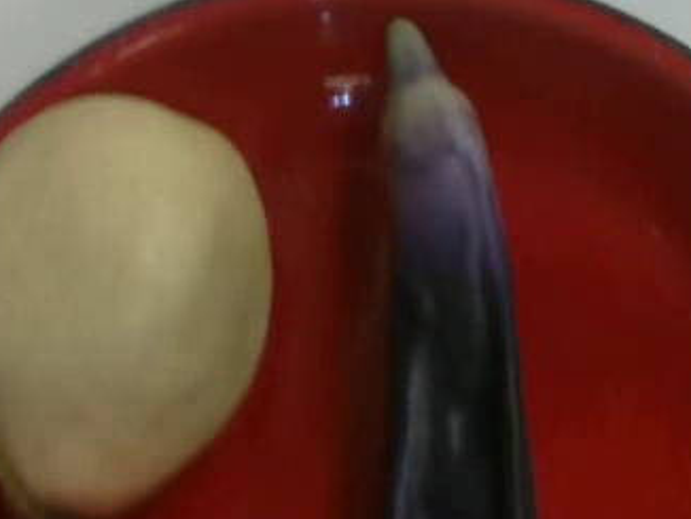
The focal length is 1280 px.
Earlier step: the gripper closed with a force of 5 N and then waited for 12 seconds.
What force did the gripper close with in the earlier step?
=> 5 N
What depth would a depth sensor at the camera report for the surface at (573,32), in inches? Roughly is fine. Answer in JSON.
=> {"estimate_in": 12}
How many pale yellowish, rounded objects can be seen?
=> There is one pale yellowish, rounded object.
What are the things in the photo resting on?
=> A shiny red plate or shallow bowl
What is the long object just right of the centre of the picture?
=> It is a dark purple eggplant with a paler, greenish tip.
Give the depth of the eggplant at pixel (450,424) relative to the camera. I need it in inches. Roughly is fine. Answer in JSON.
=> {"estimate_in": 11}
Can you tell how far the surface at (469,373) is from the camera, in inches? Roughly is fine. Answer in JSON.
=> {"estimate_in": 11}
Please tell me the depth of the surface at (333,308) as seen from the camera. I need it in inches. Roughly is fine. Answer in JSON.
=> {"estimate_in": 13}
